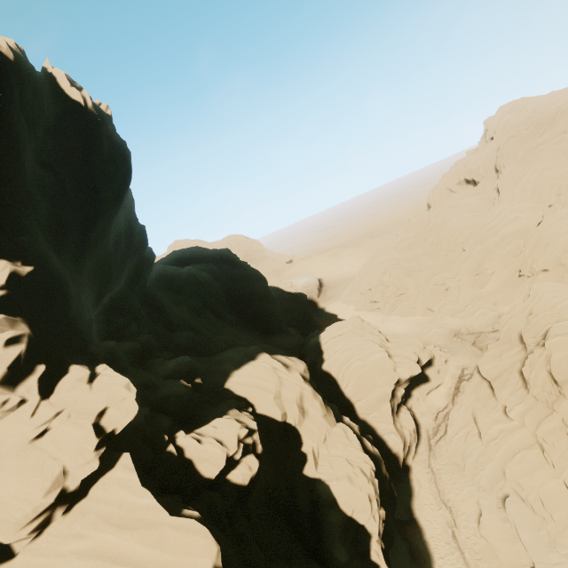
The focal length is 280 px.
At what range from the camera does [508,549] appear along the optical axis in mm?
19969

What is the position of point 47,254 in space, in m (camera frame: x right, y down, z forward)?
(-10.52, -1.32, 12.63)

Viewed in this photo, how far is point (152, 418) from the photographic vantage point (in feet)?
47.5

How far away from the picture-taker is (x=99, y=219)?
1747 centimetres

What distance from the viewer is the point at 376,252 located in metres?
60.4

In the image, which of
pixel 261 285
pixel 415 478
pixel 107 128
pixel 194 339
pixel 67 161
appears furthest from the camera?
pixel 261 285

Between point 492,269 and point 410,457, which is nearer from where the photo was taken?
point 410,457

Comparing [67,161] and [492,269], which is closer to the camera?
[67,161]

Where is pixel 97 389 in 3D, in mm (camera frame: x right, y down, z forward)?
(-8248, 4643, 12539)

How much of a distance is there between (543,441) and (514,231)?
34.8 metres

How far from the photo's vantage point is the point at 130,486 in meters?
10.7

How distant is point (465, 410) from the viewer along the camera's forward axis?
28625mm

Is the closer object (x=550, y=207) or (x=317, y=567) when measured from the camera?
(x=317, y=567)

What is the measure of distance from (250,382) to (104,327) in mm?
11429

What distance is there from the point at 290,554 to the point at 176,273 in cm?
2999

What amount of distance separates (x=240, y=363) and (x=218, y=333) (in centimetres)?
710

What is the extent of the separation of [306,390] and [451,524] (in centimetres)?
1661

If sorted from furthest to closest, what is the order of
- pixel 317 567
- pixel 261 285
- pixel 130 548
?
pixel 261 285, pixel 317 567, pixel 130 548

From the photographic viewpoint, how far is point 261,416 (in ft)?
62.4

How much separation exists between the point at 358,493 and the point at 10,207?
2371 cm

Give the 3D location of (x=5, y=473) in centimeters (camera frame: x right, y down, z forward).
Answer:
(-984, 670, 1005)

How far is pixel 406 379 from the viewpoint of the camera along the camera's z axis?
96.3ft

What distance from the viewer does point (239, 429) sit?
15.4 m
